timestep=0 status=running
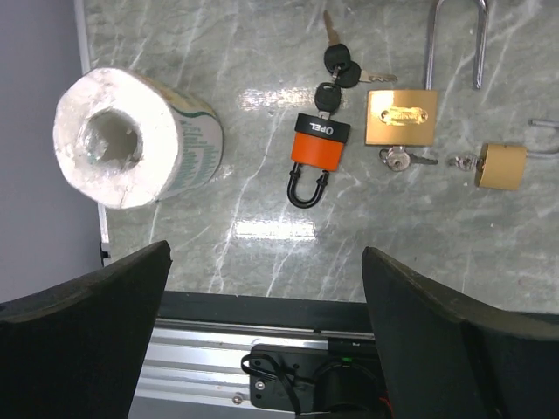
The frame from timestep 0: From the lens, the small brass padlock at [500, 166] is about 11.1 inches away.
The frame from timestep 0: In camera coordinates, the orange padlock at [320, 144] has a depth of 11.6 inches.
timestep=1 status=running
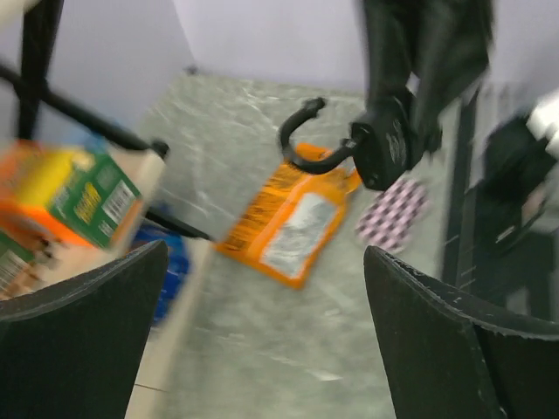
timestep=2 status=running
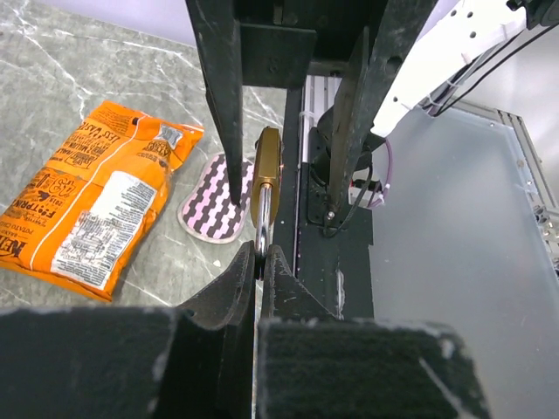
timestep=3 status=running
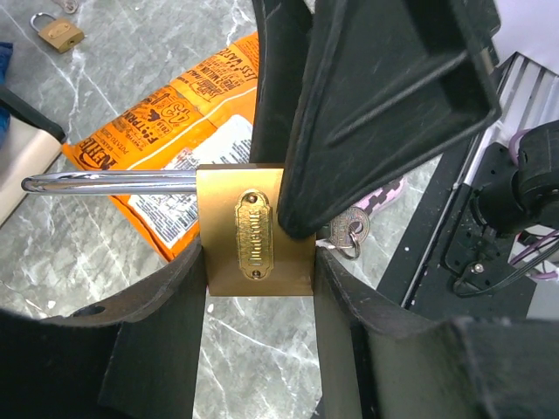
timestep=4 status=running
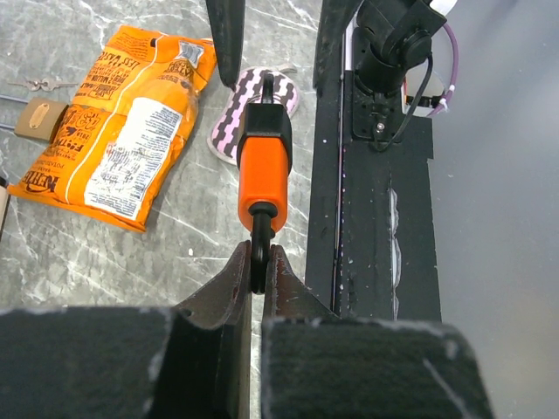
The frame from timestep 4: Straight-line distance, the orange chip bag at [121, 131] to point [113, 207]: 3.8 inches.
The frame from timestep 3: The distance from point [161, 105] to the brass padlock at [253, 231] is 11.1 inches.
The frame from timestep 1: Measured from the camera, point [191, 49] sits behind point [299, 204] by 13.6 inches.
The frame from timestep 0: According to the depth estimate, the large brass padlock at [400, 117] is 11.3 inches from the camera.
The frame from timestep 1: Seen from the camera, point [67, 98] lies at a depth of 15.1 inches.
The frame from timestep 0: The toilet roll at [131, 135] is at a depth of 9.7 inches.
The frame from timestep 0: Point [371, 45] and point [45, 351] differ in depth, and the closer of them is point [45, 351].
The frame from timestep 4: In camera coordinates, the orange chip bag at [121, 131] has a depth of 15.9 inches.
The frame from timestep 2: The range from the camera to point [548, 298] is 23.3 inches.
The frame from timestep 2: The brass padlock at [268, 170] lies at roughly 5.7 inches from the camera.
